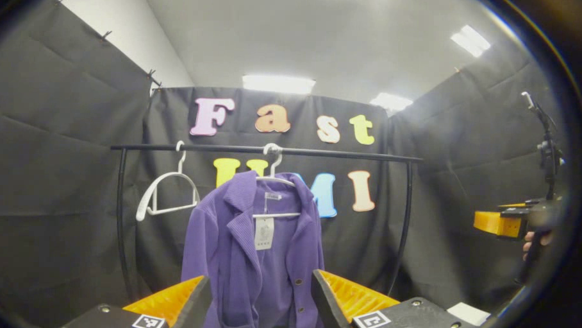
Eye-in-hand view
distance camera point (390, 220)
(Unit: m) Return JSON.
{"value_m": 1.27}

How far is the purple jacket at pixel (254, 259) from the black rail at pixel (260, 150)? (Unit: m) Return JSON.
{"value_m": 0.31}

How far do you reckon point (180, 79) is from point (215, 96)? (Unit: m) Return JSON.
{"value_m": 1.73}

